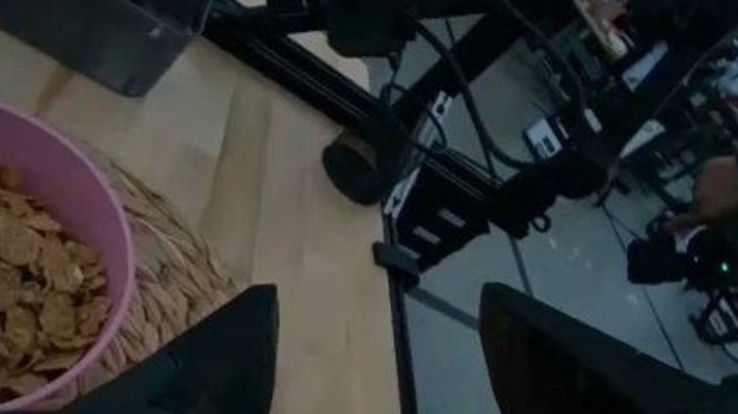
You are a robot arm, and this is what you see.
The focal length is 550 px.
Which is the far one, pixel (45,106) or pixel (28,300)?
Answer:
Pixel (45,106).
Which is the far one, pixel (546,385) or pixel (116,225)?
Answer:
Pixel (116,225).
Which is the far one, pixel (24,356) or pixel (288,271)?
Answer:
Pixel (288,271).
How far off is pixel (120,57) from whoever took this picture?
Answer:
41.2 centimetres.
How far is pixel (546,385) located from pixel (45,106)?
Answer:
40.2 centimetres.
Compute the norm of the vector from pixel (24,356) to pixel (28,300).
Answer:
2.3 centimetres.
